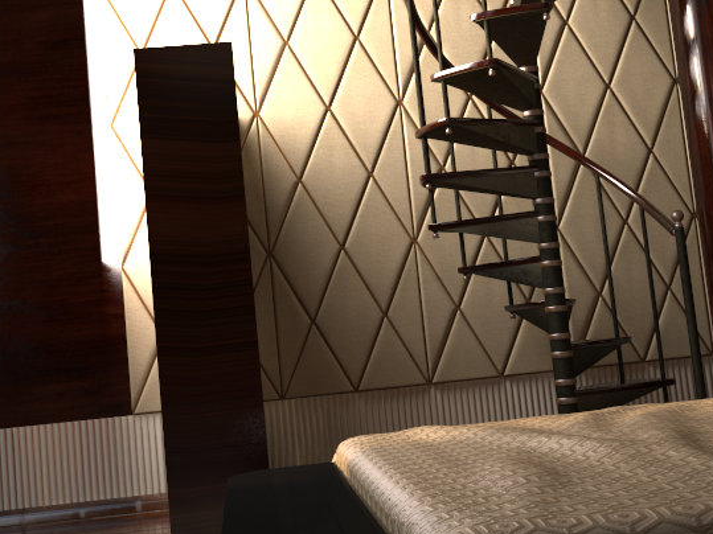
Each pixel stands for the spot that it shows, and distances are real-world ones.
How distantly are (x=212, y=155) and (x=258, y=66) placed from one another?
1.35 m

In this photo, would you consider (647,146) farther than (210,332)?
Yes

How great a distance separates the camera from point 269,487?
233cm

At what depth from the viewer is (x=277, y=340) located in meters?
4.80

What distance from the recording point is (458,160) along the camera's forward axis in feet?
16.1

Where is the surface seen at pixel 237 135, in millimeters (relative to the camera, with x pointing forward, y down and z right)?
(3608, -407, -368)

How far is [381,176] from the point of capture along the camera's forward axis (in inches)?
192

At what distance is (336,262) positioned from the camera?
191 inches

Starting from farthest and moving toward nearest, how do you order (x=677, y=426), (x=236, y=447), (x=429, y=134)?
(x=429, y=134) > (x=236, y=447) > (x=677, y=426)

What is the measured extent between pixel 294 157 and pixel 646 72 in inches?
61.5

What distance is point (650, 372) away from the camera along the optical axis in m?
4.95

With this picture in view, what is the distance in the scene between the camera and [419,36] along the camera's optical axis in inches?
182

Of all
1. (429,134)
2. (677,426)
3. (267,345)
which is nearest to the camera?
(677,426)

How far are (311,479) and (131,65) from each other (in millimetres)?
2854

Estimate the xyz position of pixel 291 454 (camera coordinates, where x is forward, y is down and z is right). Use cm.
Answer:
(479, 75, -26)

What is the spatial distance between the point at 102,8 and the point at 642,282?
2.53 metres

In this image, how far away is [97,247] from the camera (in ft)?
15.7

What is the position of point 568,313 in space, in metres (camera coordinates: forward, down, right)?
(4.48, 0.18, 0.80)

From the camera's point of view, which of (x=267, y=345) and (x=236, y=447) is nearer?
(x=236, y=447)

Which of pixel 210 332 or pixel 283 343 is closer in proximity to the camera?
pixel 210 332

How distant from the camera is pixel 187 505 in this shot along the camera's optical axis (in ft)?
11.6

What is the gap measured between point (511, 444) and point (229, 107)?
1817 mm

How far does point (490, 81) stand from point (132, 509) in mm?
2158
